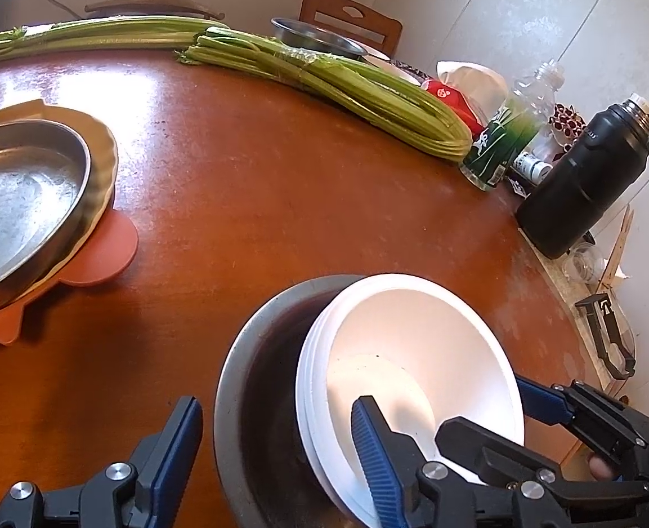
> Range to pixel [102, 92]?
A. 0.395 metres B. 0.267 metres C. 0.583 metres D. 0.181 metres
B
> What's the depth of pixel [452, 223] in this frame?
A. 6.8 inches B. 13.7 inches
B
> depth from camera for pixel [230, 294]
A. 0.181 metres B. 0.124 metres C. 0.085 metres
A
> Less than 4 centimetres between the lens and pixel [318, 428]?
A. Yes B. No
B
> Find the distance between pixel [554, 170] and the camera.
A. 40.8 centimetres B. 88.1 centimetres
A
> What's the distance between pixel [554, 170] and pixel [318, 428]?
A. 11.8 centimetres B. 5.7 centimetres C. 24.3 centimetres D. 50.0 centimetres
D
